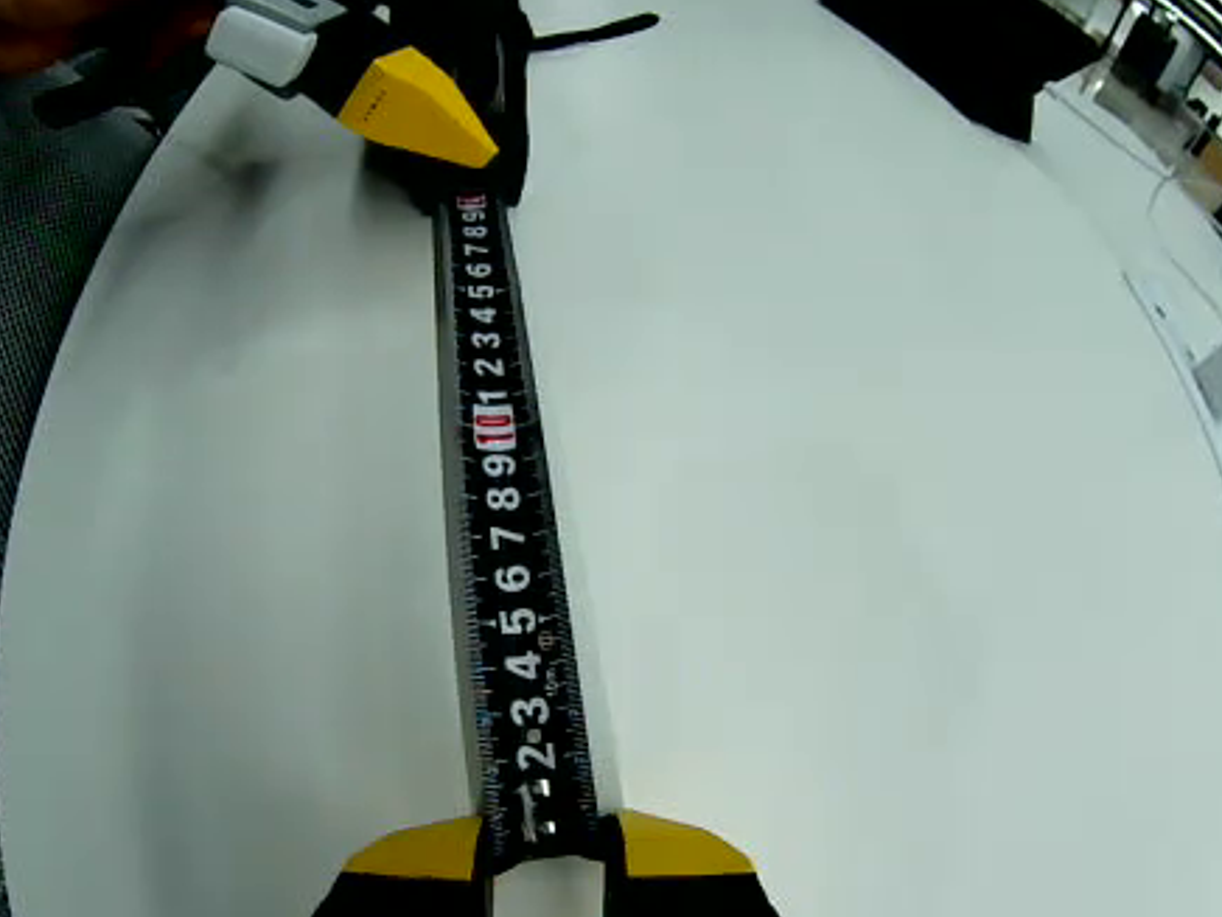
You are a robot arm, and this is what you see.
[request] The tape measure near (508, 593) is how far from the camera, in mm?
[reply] About 125 mm
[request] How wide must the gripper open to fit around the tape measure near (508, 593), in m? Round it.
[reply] About 0.02 m
